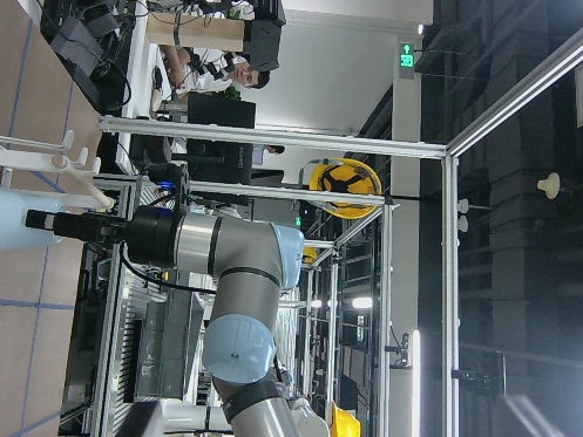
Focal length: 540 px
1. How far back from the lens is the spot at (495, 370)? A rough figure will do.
134 cm
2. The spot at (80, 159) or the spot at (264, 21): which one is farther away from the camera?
the spot at (264, 21)
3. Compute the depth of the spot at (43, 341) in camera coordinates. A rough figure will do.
110 cm
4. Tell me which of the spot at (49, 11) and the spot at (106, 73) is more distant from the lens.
the spot at (106, 73)
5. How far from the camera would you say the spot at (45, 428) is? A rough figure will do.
115 cm
